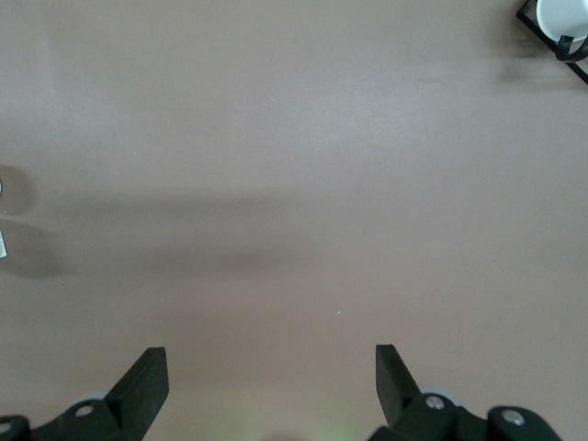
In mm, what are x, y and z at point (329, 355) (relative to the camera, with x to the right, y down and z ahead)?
(60, 242, 645)

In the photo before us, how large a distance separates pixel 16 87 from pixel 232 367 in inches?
23.33

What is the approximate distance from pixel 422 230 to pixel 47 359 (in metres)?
0.723

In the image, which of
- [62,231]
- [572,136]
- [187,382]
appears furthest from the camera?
[187,382]

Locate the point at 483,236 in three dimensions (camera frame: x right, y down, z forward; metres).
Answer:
(0.315, 0.025, 0.594)

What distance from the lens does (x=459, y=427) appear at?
0.098 meters

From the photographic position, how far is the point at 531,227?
0.588 m

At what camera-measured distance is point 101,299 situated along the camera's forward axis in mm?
633

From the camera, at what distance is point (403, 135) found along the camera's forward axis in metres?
0.563

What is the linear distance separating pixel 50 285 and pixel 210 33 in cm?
51.5

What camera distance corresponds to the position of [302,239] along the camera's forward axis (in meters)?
0.602

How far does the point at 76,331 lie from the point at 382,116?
65.8cm

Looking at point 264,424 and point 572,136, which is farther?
point 264,424

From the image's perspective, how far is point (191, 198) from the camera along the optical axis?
1.944ft

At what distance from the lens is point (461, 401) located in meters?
0.657

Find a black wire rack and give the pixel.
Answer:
(543, 36)

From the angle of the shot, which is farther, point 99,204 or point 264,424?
point 264,424

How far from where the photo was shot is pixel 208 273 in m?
0.619
